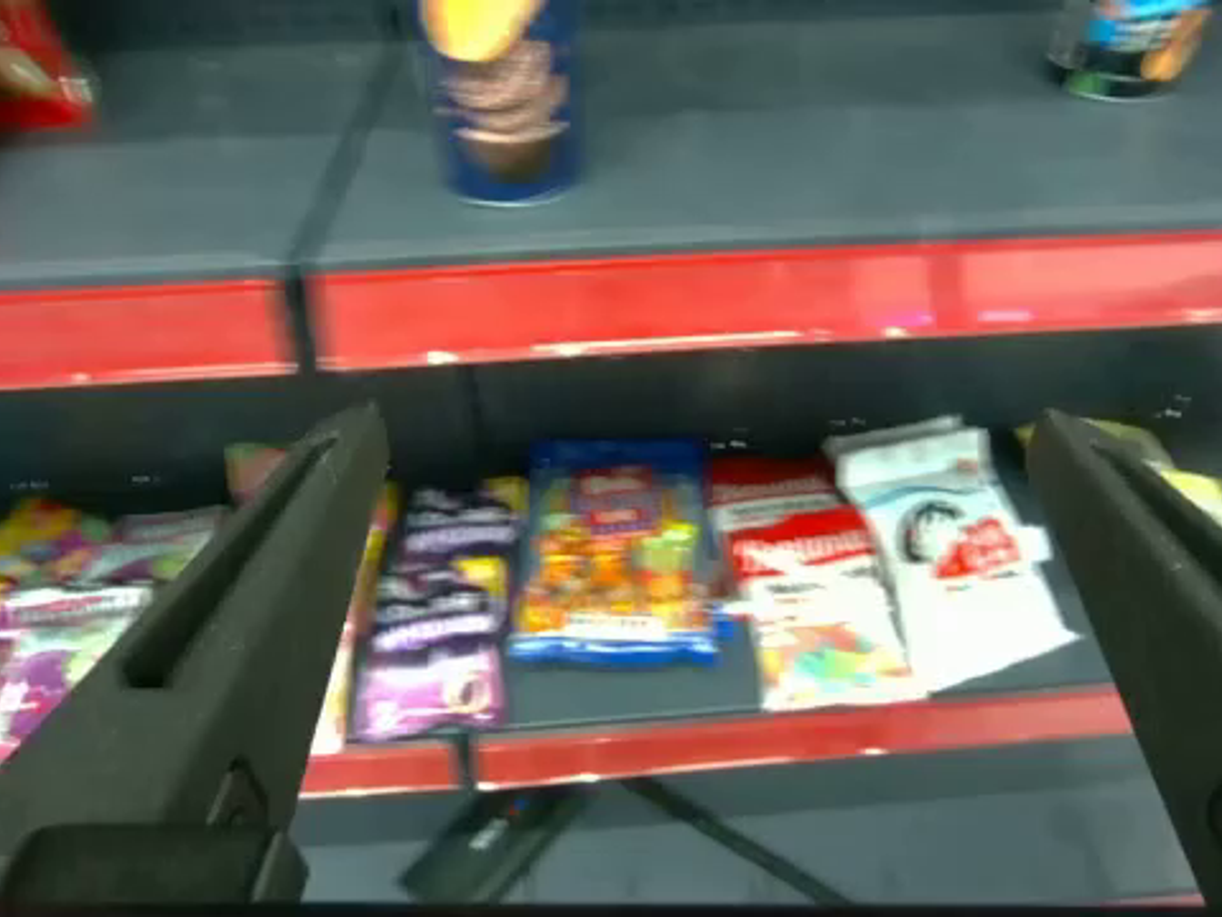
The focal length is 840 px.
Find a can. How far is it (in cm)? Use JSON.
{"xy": [502, 54], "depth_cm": 33.2}
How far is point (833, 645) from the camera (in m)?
0.67
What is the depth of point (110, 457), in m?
0.81
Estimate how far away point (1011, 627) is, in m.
0.68
